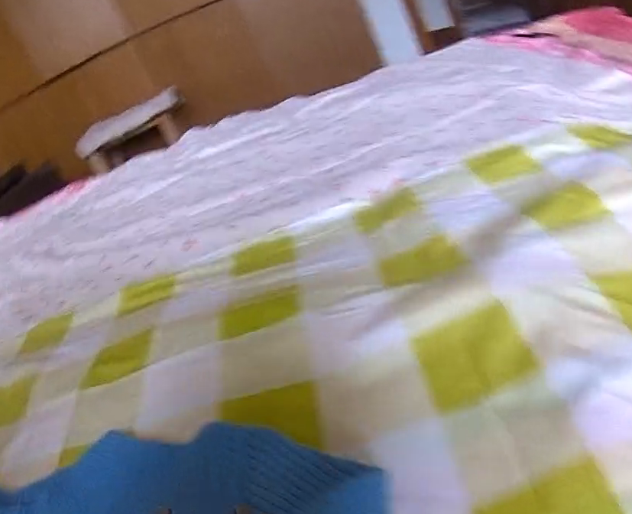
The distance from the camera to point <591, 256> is 12.1 in.
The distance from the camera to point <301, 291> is 15.3 in.
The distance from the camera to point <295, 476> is 9.0 in.
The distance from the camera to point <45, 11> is 74.6 in.
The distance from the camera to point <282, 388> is 11.8 in.
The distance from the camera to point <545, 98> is 23.5 in.
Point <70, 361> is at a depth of 16.4 in.
